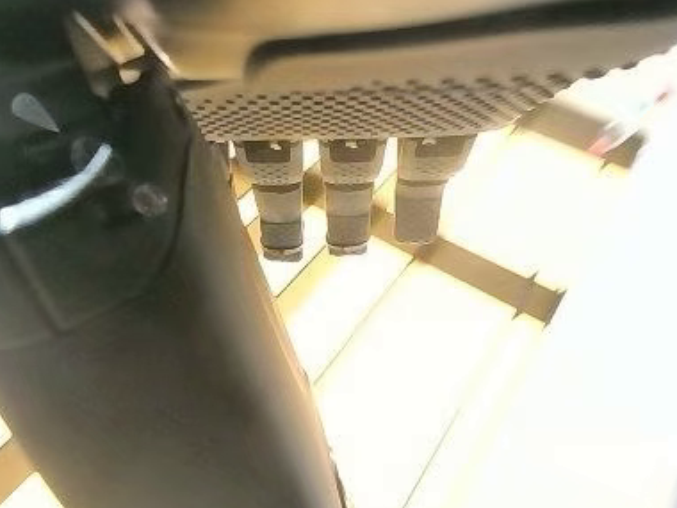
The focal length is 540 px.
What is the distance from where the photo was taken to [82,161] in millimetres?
52

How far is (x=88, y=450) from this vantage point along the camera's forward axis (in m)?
0.060

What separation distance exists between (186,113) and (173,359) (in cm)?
2.7

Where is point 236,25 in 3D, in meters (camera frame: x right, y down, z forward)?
(-0.010, -0.021, 0.053)

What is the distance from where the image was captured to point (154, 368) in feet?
0.195

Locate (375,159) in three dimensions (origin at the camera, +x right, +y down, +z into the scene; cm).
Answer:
(0.9, -2.3, 14.2)

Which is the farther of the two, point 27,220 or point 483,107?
point 483,107

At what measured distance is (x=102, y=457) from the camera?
6.1cm

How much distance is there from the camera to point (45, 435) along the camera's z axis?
0.059 metres

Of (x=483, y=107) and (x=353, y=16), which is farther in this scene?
(x=483, y=107)

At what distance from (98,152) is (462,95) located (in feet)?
0.142

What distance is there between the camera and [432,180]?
0.138 metres

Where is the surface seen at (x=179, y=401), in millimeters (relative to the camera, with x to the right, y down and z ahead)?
(-19, 18, 62)

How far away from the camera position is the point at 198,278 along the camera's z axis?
0.197 feet

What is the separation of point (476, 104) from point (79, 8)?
47mm

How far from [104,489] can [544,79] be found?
0.236 feet

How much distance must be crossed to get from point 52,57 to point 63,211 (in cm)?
1.3

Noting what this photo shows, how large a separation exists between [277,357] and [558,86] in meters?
0.048

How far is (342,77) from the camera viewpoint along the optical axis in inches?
2.56

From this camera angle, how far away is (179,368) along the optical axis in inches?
2.38
